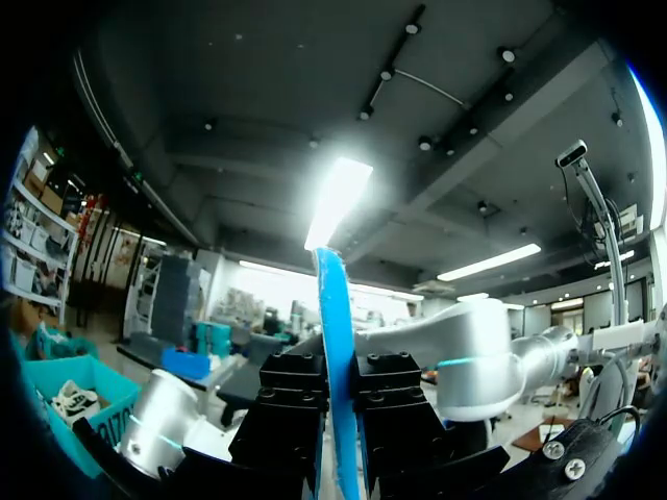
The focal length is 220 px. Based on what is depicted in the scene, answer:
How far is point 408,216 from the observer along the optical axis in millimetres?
2453

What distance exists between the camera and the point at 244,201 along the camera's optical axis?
3146 millimetres

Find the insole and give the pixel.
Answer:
(330, 314)

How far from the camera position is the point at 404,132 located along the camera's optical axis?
1.684 meters

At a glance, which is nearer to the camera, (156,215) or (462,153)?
(462,153)

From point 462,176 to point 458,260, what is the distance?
100.28 inches

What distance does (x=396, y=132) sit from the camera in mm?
1711

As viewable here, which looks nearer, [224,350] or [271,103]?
[271,103]

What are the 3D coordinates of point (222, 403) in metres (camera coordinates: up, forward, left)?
(-1.076, 1.168, 0.856)

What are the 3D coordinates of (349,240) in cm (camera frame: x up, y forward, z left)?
(28.4, 394.9, -17.4)

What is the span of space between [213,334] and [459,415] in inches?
79.60

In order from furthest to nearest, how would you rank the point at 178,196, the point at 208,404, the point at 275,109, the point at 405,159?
the point at 178,196 → the point at 405,159 → the point at 275,109 → the point at 208,404

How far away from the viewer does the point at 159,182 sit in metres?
2.053

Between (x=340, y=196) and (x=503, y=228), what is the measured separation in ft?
8.163

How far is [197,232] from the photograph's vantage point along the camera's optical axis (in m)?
3.367

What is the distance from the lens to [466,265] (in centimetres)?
317.3

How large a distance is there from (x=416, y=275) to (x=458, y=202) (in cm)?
248.1

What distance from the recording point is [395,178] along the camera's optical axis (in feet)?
7.477
